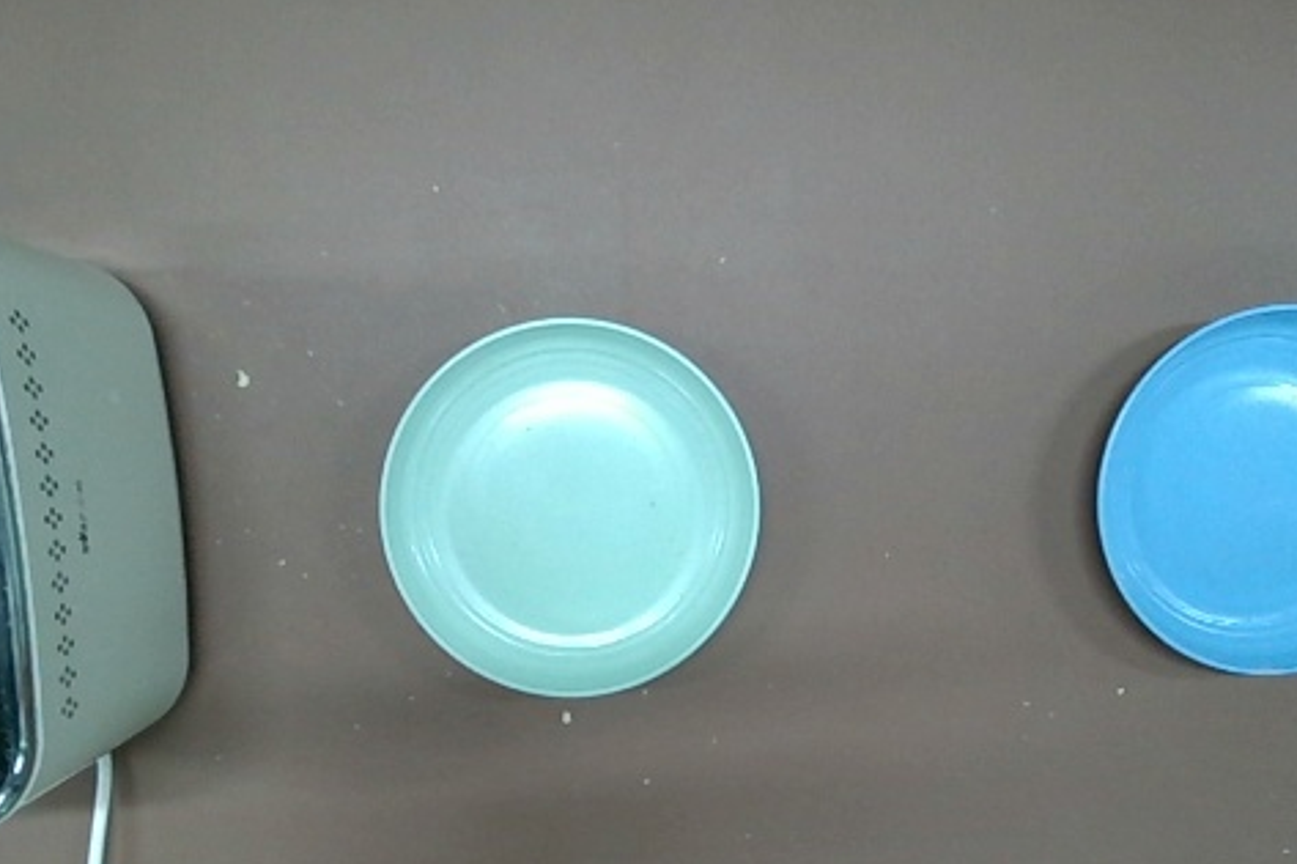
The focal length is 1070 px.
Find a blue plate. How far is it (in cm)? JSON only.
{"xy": [1281, 464], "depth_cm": 57.0}
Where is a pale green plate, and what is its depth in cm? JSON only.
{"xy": [568, 475], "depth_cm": 56.8}
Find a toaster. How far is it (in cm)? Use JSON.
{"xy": [15, 355], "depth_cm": 41.2}
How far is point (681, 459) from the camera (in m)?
0.56
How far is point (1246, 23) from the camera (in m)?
0.55
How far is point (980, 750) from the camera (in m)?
0.60
